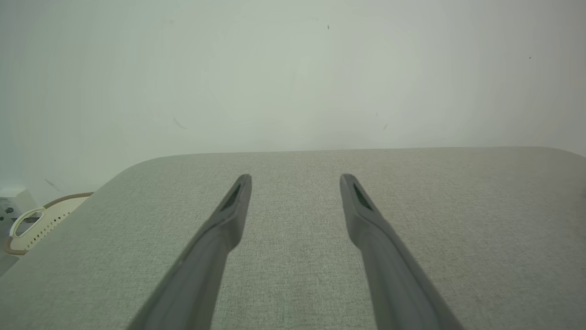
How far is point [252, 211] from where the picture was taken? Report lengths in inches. 11.3
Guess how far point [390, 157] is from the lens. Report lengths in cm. 43.1
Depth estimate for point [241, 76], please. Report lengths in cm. 52.6
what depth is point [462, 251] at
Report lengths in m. 0.227
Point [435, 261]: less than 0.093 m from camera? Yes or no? no
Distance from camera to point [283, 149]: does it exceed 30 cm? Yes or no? yes
